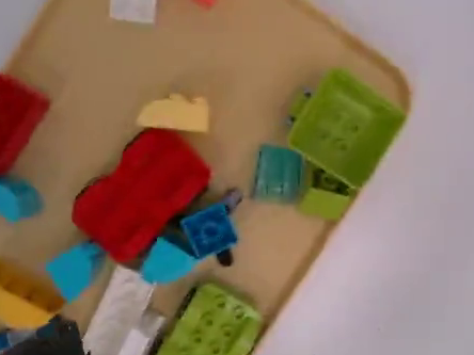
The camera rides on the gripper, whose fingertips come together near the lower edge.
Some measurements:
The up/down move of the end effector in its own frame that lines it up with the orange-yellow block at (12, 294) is 0.12 metres down.
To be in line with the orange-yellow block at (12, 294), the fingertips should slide 0.19 metres to the left.
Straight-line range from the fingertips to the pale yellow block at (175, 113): 0.22 metres.
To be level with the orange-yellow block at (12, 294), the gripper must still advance 0.15 metres.
